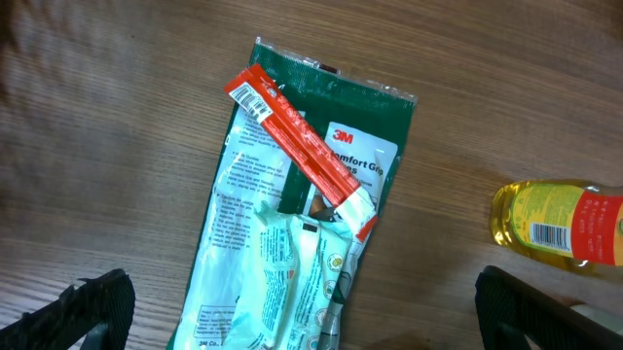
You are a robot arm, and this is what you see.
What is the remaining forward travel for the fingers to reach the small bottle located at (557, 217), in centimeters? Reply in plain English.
Moving straight along its axis, the tool tip reaches the level of the small bottle located at (557, 217) after 11 cm.
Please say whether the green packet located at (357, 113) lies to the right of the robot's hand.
Yes.
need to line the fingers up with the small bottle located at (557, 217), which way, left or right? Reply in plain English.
From the hand's current position, the small bottle located at (557, 217) is to the right.
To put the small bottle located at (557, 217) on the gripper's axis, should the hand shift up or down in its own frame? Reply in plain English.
For pointing at the small bottle located at (557, 217), the required vertical shift in the gripper frame is down.
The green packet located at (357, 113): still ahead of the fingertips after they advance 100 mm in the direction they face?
Yes.
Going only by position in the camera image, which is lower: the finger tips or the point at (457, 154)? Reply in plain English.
In the camera image, the finger tips appear lower than the point at (457, 154).
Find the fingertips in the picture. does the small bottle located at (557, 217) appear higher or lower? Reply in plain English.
The small bottle located at (557, 217) is higher in the picture.
